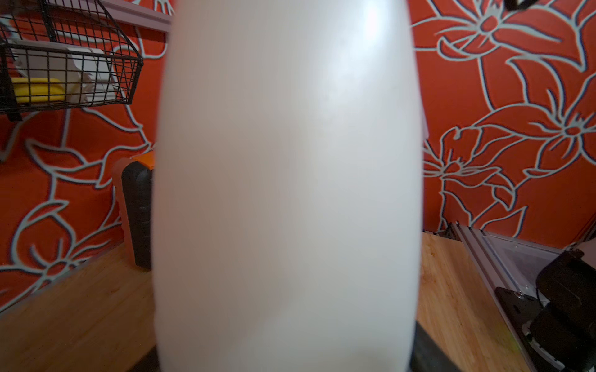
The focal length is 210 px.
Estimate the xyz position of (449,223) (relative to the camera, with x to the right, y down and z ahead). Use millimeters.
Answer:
(434, 119, 612)

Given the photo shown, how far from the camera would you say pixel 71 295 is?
317 mm

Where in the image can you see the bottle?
[287,177]

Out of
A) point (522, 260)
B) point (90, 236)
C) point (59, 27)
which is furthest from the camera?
point (522, 260)

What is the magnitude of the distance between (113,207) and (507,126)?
888mm

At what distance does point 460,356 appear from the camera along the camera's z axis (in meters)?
0.297

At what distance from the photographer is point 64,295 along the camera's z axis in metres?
0.316

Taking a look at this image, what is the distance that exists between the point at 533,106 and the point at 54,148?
0.922m

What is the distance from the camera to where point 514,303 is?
0.373 metres

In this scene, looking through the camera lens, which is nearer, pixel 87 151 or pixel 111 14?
pixel 111 14

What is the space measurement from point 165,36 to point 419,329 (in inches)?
24.13

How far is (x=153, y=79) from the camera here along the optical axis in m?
0.449

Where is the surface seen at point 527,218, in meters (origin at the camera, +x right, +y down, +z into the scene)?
(0.593, 0.096, 0.546)

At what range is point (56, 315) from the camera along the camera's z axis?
11.48 inches

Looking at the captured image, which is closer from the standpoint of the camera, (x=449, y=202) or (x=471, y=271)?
(x=471, y=271)

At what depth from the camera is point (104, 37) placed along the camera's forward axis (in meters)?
0.348

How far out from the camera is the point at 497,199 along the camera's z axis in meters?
0.551

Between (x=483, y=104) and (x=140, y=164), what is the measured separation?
0.697 metres
